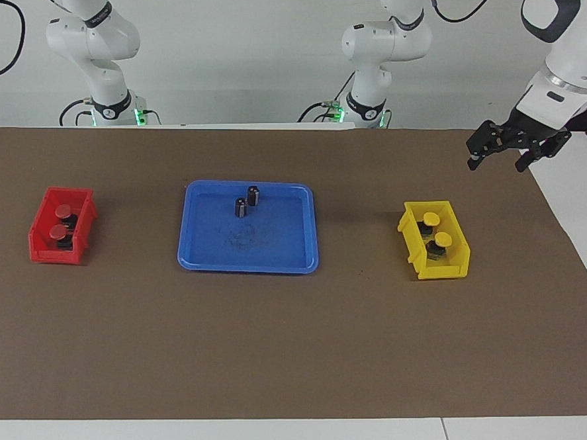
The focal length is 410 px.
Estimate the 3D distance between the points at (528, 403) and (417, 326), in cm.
24.1
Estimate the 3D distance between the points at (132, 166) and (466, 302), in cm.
91.6
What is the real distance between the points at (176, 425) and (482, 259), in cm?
80.3
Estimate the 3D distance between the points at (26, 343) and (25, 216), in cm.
33.5
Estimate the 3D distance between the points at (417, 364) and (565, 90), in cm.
57.2
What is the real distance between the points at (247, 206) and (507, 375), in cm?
66.9
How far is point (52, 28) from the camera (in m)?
1.085
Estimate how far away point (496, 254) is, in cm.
100.7
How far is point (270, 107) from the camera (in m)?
1.992
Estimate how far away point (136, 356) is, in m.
0.849
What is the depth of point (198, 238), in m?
1.015
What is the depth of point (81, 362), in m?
0.841
